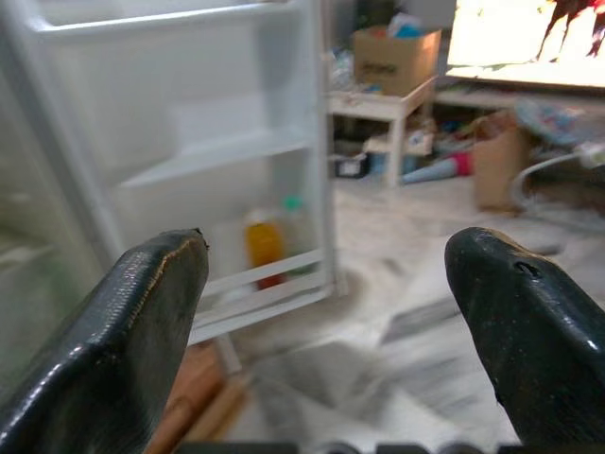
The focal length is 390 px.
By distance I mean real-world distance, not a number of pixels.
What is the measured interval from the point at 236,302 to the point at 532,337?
722mm

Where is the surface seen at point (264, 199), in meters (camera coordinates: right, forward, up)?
(-0.082, 0.746, 0.051)

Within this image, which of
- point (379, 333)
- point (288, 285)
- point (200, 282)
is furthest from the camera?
point (379, 333)

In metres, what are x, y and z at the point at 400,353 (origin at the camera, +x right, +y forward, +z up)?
(0.242, 0.995, -0.330)

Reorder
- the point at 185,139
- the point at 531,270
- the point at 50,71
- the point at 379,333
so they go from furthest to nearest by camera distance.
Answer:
the point at 379,333, the point at 185,139, the point at 50,71, the point at 531,270

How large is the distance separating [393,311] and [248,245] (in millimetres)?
553

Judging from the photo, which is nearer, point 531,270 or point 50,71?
point 531,270

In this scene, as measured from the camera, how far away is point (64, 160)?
0.544 metres

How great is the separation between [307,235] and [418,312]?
51.6 centimetres

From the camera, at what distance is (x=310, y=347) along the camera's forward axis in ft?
3.382

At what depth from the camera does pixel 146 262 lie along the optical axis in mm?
72

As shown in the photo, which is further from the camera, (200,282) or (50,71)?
(50,71)

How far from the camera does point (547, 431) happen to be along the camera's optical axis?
6.6 centimetres

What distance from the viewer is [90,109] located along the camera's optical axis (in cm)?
53.6

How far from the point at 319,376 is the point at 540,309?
3.143 feet

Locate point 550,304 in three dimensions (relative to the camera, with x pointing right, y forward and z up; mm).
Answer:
(41, 64, -13)

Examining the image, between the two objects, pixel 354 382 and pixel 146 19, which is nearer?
pixel 146 19

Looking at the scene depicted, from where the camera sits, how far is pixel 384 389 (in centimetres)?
91.4

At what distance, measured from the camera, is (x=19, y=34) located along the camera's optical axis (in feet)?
1.368

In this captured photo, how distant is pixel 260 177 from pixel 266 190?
0.101 ft

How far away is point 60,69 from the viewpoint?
1.620 feet

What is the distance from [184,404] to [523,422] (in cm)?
86.7

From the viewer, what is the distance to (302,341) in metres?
1.049
